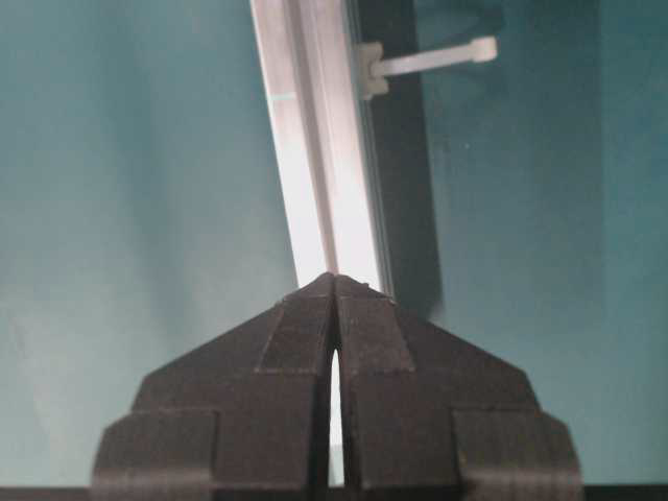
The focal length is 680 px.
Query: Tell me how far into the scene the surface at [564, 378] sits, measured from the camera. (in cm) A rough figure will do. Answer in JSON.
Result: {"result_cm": 30}
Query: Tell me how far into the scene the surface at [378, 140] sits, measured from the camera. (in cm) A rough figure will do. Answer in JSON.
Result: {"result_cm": 27}
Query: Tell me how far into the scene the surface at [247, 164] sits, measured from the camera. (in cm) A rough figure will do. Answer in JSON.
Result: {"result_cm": 28}
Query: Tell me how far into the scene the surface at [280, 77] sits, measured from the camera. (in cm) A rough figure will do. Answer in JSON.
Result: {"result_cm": 21}
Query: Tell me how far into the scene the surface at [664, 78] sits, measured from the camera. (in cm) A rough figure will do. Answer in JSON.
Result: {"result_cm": 25}
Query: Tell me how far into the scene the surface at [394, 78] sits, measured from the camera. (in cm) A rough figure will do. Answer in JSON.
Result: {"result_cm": 26}
